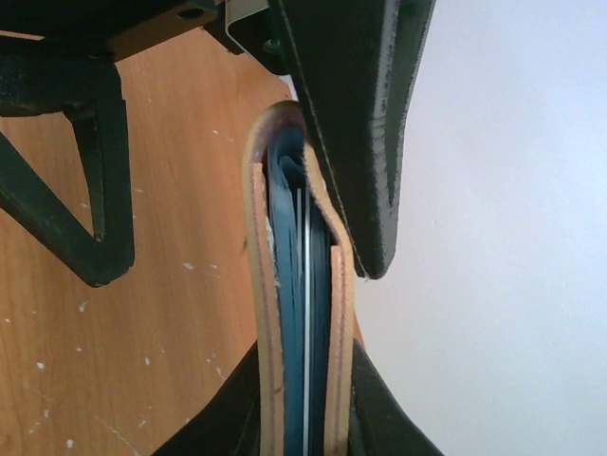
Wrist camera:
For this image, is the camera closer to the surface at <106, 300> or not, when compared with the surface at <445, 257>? yes
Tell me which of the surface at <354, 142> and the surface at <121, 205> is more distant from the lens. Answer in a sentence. Of the two, the surface at <354, 142> and the surface at <121, 205>, the farther is the surface at <121, 205>.
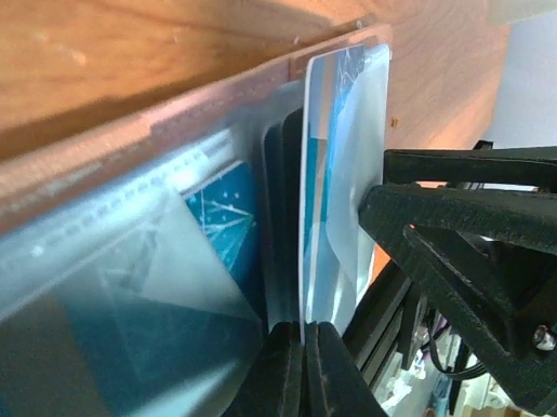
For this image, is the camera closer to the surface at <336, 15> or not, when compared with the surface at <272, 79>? no
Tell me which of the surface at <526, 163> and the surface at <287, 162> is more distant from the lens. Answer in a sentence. Of the two, the surface at <526, 163> and the surface at <287, 162>, the farther is the surface at <526, 163>.
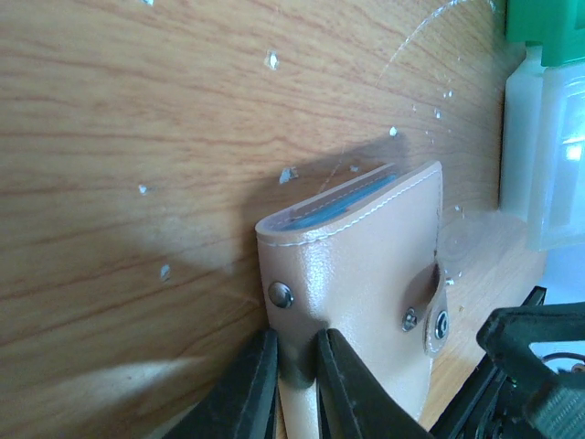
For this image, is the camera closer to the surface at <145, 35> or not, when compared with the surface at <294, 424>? yes
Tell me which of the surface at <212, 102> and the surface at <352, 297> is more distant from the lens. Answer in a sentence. Of the two, the surface at <212, 102> and the surface at <352, 297>, the farther is the surface at <352, 297>.
